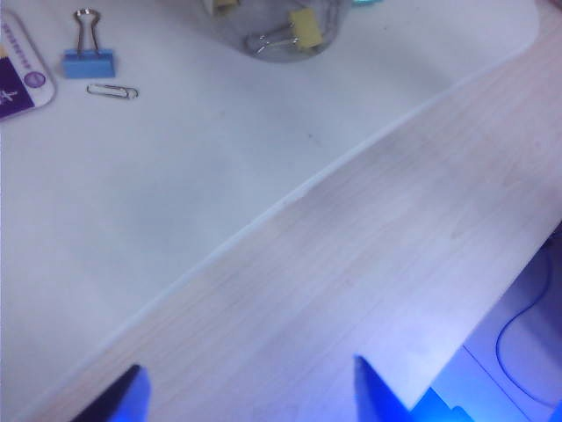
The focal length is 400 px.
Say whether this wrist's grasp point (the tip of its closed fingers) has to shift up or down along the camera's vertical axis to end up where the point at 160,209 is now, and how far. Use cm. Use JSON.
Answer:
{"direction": "up", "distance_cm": 3.9}

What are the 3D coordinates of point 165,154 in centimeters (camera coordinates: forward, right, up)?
(22.7, -7.0, 3.3)

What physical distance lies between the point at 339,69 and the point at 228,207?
0.126m

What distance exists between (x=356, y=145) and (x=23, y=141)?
0.620 ft

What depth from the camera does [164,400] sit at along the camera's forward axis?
9.39 inches

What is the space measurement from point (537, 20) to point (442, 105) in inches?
3.89

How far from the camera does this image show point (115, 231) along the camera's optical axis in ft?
0.681

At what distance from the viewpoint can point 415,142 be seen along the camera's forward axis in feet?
1.115

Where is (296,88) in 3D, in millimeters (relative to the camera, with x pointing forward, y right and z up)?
(259, 5, 80)

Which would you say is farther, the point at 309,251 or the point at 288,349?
the point at 309,251

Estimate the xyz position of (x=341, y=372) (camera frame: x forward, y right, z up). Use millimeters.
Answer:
(265, 35, -106)

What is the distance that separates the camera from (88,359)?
0.614 ft

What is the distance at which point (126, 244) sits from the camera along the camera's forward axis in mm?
207

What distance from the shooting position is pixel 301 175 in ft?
0.788

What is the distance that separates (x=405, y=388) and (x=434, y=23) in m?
0.266

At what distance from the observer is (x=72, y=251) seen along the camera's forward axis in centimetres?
20.0

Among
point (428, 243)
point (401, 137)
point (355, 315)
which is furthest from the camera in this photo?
point (401, 137)

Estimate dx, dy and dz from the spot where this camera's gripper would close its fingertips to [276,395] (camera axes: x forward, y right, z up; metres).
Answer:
(0.158, 0.001, -0.077)

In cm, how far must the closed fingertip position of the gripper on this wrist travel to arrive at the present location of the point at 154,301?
12.1

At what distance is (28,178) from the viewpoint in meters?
0.207

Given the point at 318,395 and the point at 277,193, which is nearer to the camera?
the point at 277,193

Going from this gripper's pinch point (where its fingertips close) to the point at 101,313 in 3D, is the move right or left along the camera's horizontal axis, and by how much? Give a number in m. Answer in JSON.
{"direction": "left", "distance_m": 0.081}

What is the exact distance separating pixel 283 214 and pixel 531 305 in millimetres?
1228

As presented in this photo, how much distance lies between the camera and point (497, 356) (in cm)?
115.1

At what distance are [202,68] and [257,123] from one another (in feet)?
0.163

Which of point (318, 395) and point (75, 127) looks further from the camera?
point (318, 395)

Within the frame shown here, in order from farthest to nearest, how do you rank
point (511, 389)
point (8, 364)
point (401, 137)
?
point (511, 389), point (401, 137), point (8, 364)
